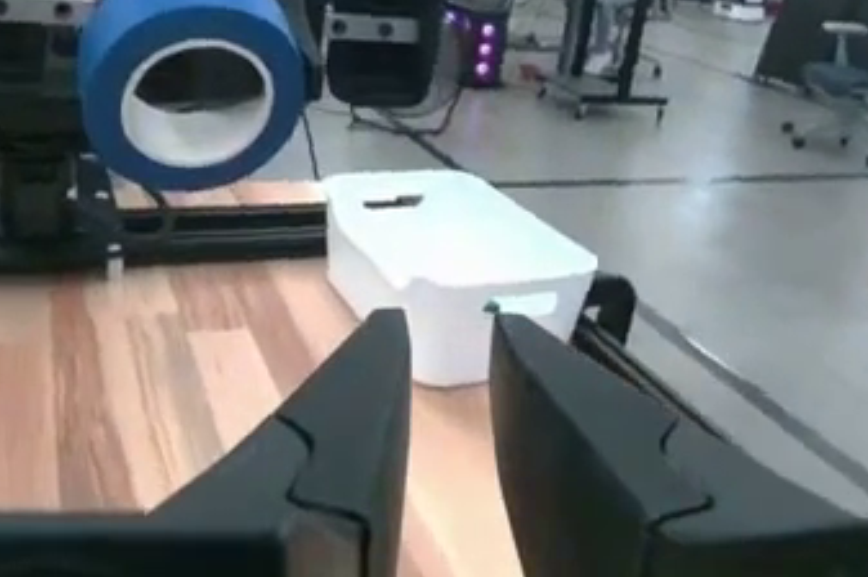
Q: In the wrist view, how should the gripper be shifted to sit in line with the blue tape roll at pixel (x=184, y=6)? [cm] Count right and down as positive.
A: [-5.8, -2.7]
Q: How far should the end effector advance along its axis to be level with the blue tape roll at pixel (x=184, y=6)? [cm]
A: 11.9
